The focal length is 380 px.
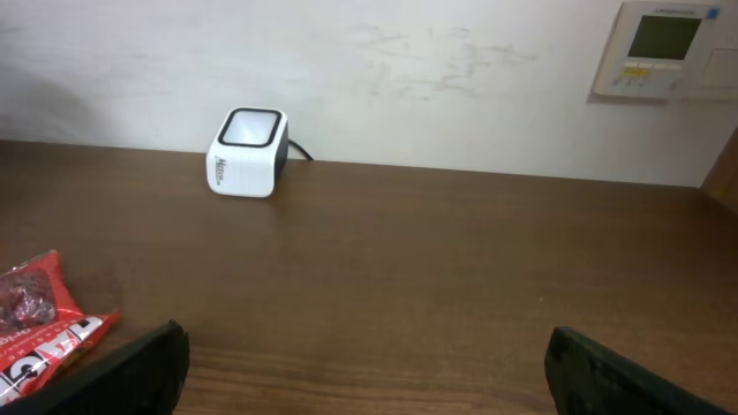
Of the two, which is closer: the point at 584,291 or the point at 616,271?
the point at 584,291

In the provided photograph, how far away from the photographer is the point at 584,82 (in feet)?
1.841

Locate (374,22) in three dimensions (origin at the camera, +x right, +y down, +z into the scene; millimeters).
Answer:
(12, -261, 530)

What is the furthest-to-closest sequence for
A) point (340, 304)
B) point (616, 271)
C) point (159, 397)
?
point (616, 271) > point (340, 304) > point (159, 397)

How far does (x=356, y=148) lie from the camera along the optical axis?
623 mm

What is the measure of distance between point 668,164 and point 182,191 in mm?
768

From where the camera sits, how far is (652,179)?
63.5 centimetres

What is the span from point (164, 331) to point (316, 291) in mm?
274

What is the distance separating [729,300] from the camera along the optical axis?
1.251ft

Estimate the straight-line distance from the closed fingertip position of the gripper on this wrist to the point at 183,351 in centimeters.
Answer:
4.6

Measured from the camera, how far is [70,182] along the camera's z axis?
51.2cm

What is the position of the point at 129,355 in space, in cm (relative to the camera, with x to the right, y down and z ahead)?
(-4.6, 2.9, 7.3)

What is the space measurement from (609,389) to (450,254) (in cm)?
35.3

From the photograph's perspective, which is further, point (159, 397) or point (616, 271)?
point (616, 271)

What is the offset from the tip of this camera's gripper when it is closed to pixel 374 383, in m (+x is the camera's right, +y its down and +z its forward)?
(0.006, 0.094, 0.177)

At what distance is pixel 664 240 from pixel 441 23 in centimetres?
41.5

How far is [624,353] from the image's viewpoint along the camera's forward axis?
0.310m

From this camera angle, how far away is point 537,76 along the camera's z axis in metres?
0.559

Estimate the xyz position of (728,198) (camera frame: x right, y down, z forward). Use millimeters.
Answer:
(575, -12, 588)

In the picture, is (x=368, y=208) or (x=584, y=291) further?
(x=368, y=208)

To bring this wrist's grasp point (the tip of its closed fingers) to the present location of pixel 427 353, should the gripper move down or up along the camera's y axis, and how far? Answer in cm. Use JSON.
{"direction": "down", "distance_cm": 8.3}

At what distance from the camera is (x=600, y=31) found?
0.527 meters

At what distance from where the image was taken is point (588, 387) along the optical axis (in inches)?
3.05

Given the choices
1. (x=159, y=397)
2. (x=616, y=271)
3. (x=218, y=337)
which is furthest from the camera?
(x=616, y=271)

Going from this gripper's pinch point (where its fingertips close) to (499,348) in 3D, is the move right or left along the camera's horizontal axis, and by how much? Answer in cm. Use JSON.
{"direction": "right", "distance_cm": 11.0}

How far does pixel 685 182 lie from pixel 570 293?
45.3 centimetres

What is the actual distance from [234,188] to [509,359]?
38.1cm
